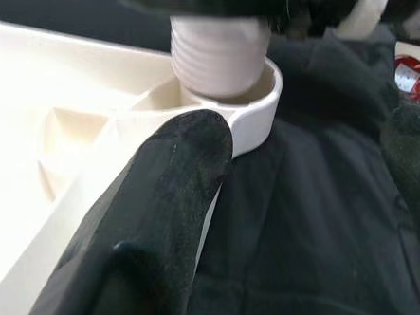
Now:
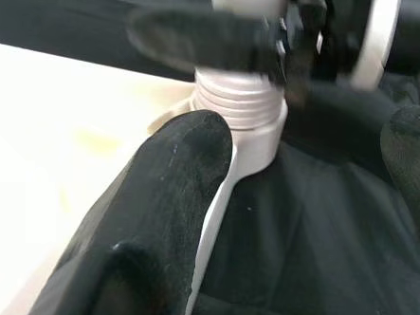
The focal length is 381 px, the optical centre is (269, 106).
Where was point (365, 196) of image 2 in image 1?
[342, 162]
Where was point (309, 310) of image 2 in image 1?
[288, 280]
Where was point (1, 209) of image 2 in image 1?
out of view
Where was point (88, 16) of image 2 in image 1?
out of view
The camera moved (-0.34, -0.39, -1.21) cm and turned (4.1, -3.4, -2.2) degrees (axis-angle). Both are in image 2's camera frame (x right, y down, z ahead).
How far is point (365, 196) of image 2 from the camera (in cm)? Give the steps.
Match in image 1: (342, 162)
Lens distortion: small
With the camera's turn undone = (342, 162) rotated by (-4.1, 3.4, 2.2) degrees = (364, 194)
Parallax in y = 194 - 196 = -2 px, too small to triangulate
Estimated depth ≈ 24.0 cm
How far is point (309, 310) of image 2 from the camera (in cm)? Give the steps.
Match in image 1: (288, 280)
Lens distortion: small
With the camera's turn undone = (288, 280) rotated by (-4.1, 3.4, 2.2) degrees = (304, 316)
Parallax in y = 316 - 310 = 6 px, too small to triangulate
Estimated depth ≈ 17.9 cm
